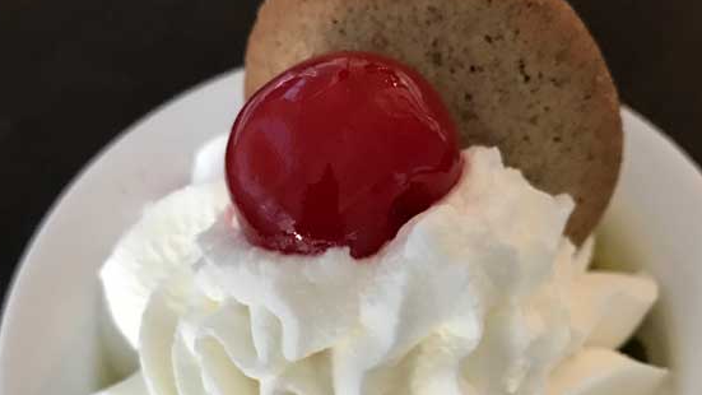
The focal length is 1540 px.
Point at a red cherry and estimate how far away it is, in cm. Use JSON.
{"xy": [340, 154], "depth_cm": 18.1}
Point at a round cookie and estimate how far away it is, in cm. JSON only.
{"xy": [459, 51], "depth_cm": 20.0}
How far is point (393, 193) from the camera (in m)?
0.18
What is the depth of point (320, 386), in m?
0.20
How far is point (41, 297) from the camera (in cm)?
23.4
